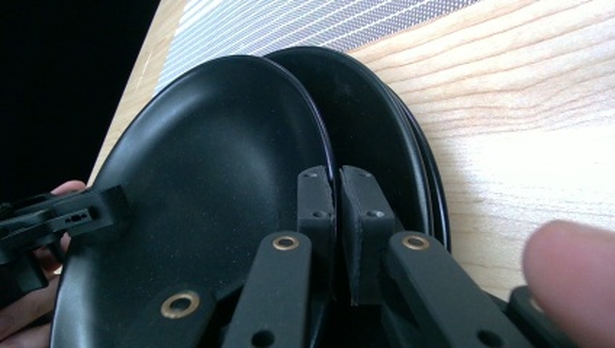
how far is the spot at (231, 125) from the spot at (121, 142) in real life
Reply in plain English.
The direct distance between the spot at (121, 142) and the spot at (231, 125) works out to 9.8 cm.
Camera-to-top plate at (211, 174) range? Reply in plain English.
In this image, the depth of the top plate at (211, 174) is roughly 20.5 cm.
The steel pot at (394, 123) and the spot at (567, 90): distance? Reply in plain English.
This image doesn't seem to have a steel pot in it.
